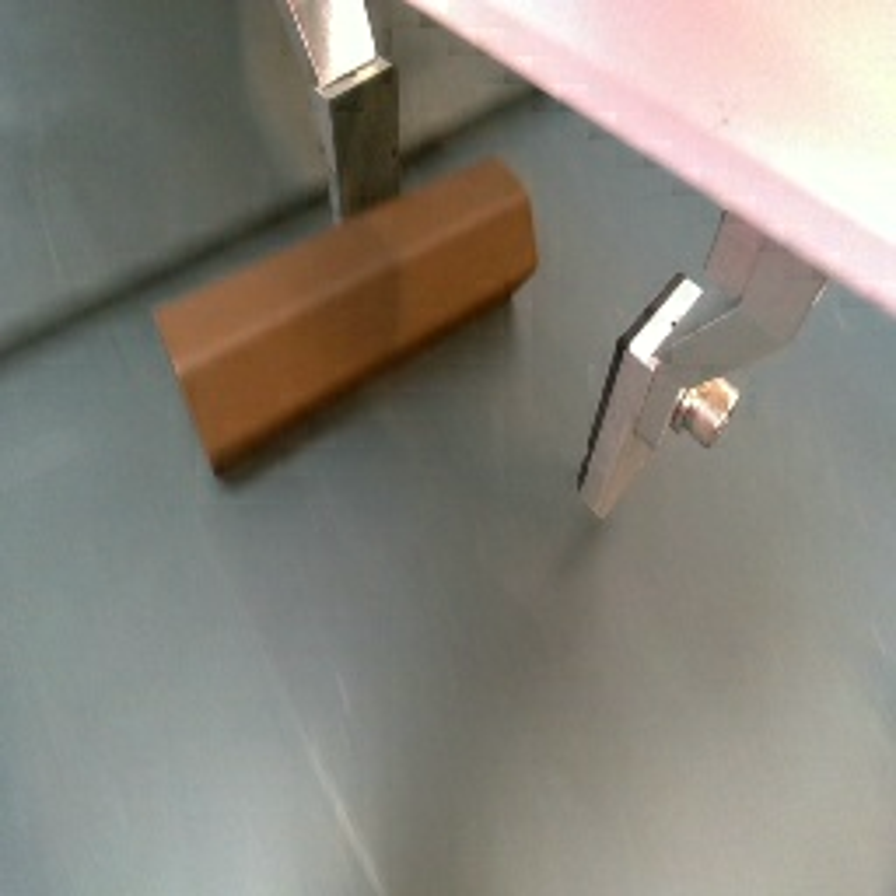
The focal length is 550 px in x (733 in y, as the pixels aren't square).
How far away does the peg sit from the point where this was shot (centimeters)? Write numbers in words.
fourteen centimetres

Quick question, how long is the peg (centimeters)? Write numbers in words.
ten centimetres

